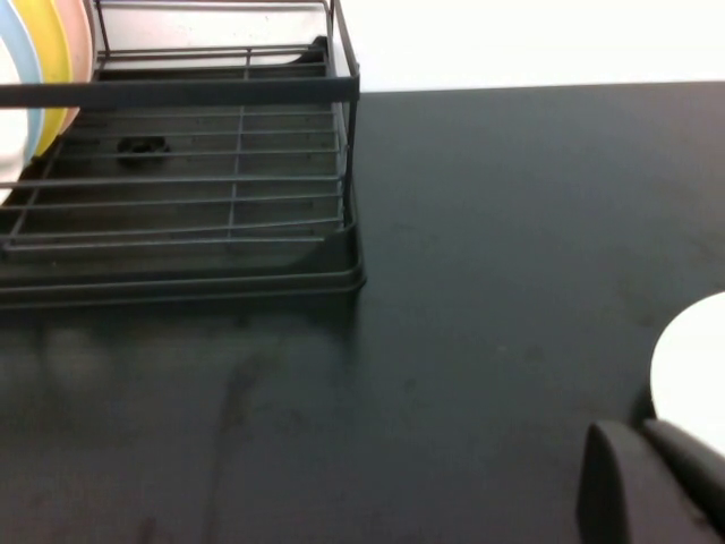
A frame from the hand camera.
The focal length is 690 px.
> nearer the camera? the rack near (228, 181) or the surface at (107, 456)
The surface at (107, 456), it seems.
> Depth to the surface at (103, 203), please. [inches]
Roughly 19 inches.
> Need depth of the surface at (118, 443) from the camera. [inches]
The depth is 14 inches.
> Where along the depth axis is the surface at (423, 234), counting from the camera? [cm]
Approximately 49 centimeters.
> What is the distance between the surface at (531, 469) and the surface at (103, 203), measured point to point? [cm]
About 33 centimeters.
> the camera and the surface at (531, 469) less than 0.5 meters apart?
Yes
